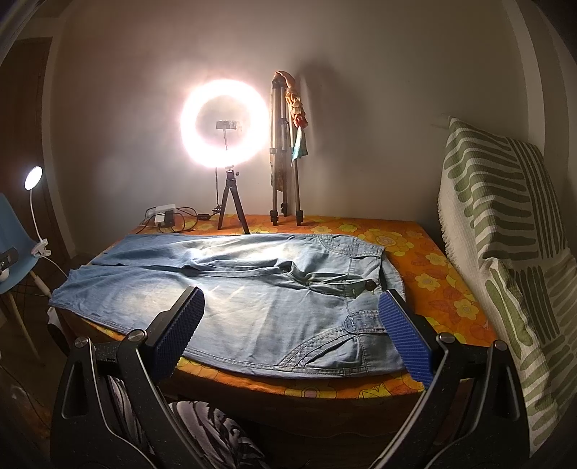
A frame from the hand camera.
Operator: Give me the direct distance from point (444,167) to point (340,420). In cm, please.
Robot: 79.3 cm
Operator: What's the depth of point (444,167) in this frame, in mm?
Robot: 633 mm
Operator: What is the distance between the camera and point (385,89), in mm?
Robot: 591 mm
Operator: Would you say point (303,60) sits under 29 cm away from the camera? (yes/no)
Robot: no
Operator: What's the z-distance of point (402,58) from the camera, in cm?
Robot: 52.6 cm
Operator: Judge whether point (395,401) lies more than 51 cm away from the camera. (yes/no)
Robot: no
